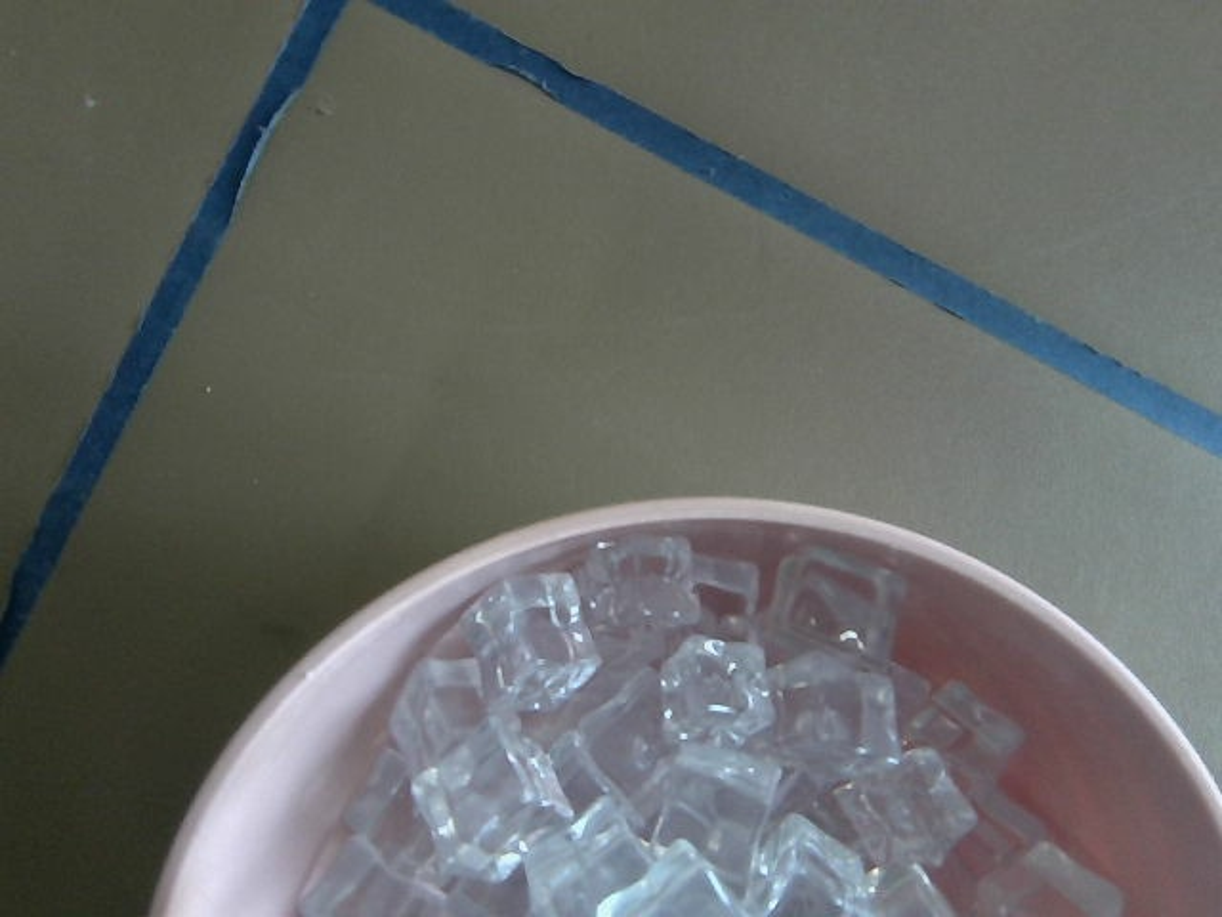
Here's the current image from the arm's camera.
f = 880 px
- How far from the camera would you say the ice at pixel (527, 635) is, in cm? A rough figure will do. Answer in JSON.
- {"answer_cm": 19}
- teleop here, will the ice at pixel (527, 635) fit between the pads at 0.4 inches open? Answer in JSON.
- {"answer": false}
